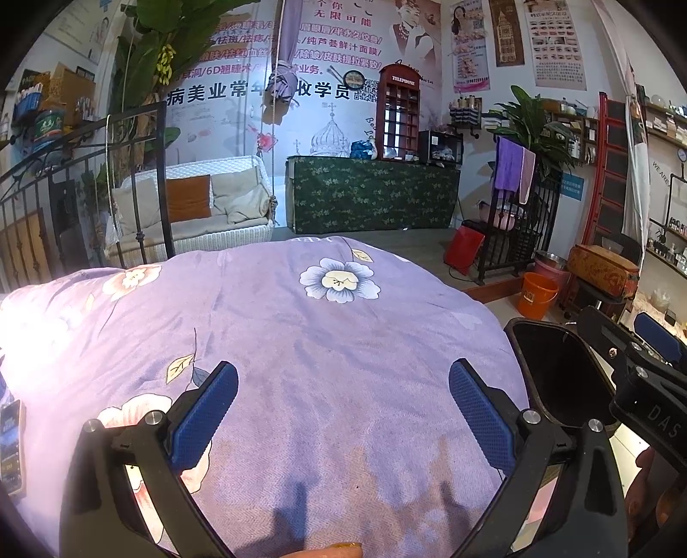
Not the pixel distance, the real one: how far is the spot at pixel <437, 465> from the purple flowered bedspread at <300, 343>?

About 220 millimetres.

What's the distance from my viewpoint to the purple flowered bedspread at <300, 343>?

About 331 millimetres.

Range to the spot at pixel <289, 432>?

About 209 millimetres.

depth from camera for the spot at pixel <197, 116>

About 1869 millimetres.

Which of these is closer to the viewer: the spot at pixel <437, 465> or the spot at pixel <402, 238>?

The spot at pixel <437, 465>.

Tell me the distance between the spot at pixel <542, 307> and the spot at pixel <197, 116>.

About 3369 millimetres.

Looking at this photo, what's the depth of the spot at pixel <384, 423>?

About 216 millimetres.

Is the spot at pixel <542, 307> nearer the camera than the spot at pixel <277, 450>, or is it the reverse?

The spot at pixel <277, 450>.

